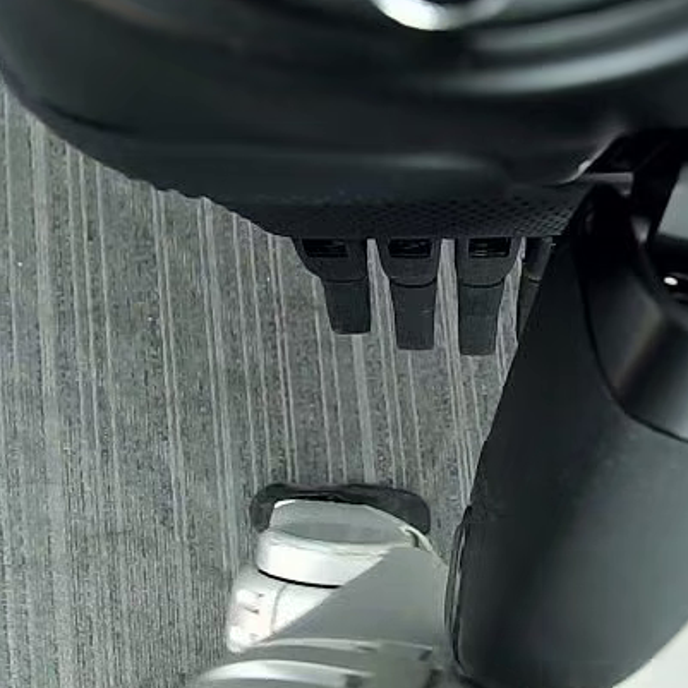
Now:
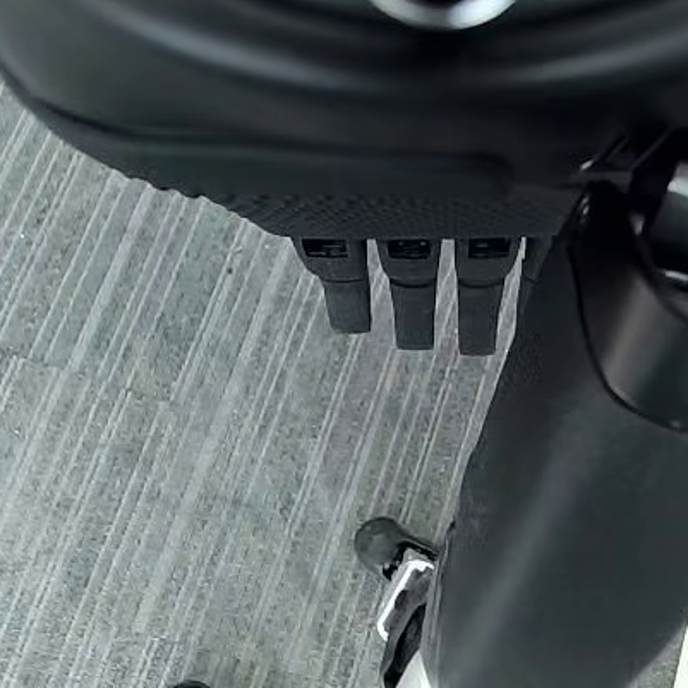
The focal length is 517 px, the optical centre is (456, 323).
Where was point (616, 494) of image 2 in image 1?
on the gripper
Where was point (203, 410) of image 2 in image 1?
[31, 461]
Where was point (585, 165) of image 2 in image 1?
on the gripper
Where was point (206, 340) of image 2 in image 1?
[1, 389]
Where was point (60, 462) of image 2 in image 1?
out of view
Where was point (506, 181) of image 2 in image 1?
on the gripper
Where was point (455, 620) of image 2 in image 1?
on the gripper
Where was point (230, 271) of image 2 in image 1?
out of view
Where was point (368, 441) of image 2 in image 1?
[226, 421]
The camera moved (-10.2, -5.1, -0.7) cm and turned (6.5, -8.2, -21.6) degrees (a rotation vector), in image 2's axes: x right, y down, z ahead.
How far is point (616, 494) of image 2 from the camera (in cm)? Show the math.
Same point in image 1: it moves with the camera, so can't triangulate
Estimated depth ≈ 6.4 cm
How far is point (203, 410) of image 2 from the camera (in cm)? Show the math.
Same point in image 1: (31, 461)
Lens distortion: small
Without the rotation = (31, 461) rotated by (-6.5, 8.2, 21.6) degrees = (107, 365)
Disparity in x = 107 − 203 = -96 px
Pixels from centre = 107 − 456 = -349 px
Depth = (focal length × move right − pixels from centre × move ahead) ÷ disparity = (517 × (-10.2) − (-349) × (-0.7)) ÷ (-96) = (-5273.4 − 244.3) ÷ (-96) = -5517.7 ÷ (-96) = 57.5 cm
